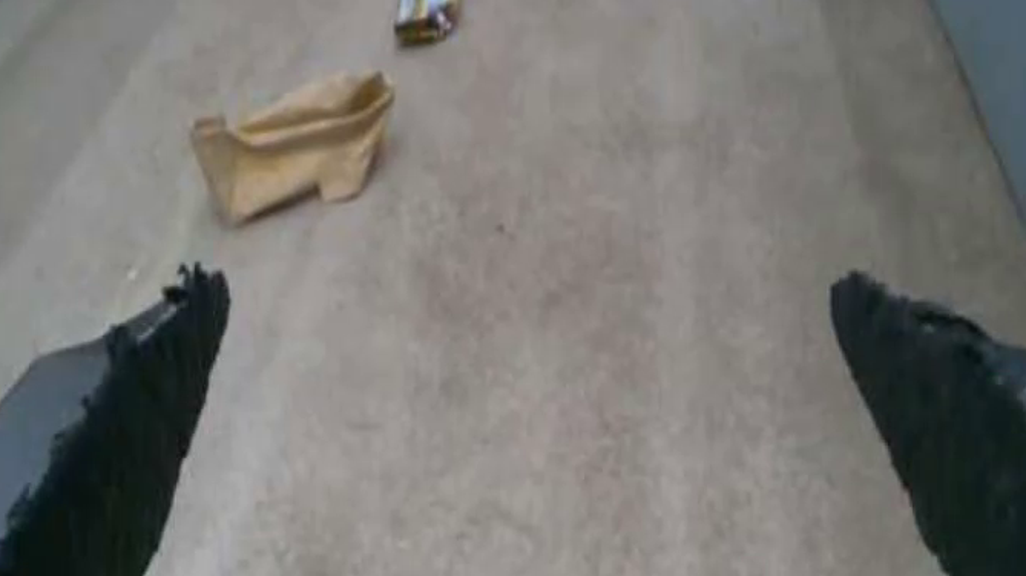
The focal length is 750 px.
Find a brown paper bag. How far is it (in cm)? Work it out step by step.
Position in the image: (315, 140)
Edges: (207, 181), (385, 123)
Size in the image = sqrt((385 - 207)^2 + (181 - 123)^2) = 187 px
Actual size: about 16.7 cm
Distance from the camera = focal length * actual size / size in the image = 750 * 16.7 / 187 = 67.0 cm
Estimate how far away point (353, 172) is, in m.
0.698
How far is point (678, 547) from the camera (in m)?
0.456
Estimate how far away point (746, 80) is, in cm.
72.9
